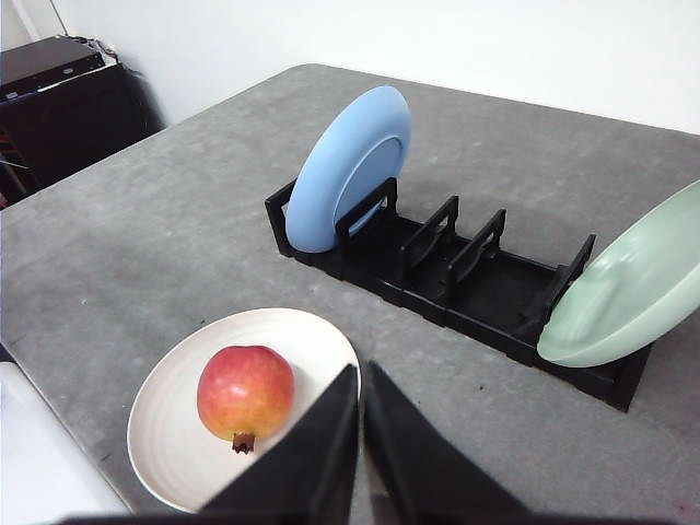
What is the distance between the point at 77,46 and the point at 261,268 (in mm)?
1467

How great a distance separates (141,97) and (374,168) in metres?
1.508

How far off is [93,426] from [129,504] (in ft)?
0.321

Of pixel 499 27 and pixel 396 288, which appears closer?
pixel 396 288

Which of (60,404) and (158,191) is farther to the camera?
(158,191)

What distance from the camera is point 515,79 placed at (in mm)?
818

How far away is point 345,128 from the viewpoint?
449 mm

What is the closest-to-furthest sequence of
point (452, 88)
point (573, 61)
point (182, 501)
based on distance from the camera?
1. point (182, 501)
2. point (573, 61)
3. point (452, 88)

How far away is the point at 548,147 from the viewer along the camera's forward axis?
713 mm

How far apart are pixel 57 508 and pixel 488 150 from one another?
25.81 inches

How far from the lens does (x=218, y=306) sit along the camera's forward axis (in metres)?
0.553

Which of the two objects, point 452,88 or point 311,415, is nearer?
point 311,415

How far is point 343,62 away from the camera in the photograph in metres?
1.038

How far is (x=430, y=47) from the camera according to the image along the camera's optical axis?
0.885 meters

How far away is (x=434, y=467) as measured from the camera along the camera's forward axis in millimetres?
77

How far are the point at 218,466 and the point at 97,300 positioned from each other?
29.1 centimetres

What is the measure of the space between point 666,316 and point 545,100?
1.944ft

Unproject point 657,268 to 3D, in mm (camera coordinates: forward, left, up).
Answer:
(416, -250, -6)

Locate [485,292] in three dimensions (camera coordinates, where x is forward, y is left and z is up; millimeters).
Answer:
(509, -129, -32)

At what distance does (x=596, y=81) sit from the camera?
73.8cm

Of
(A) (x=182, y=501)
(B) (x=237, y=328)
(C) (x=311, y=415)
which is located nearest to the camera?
(C) (x=311, y=415)

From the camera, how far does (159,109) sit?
1.695m

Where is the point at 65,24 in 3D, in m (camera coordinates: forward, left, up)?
(1.810, 1.077, 0.865)
